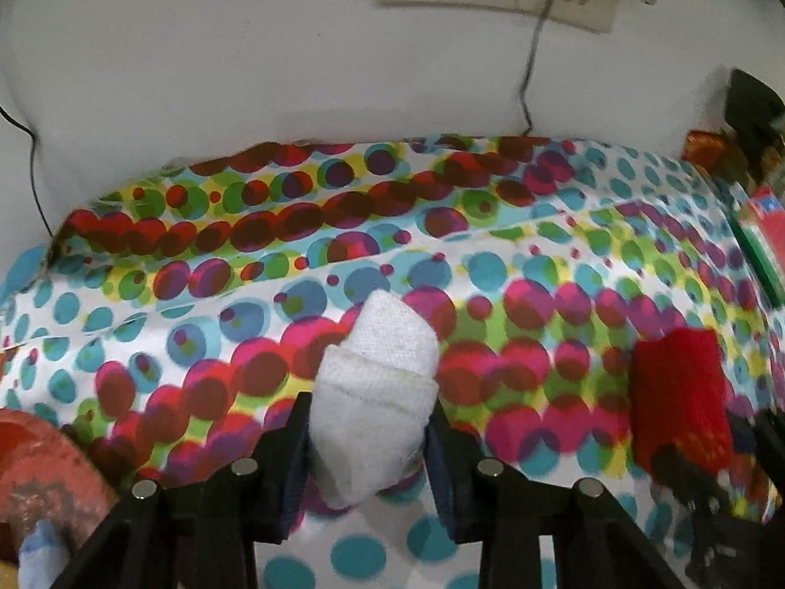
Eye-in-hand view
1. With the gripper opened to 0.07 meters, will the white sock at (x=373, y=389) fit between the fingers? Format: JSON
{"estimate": true}
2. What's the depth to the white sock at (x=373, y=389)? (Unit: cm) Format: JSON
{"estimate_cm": 9.5}
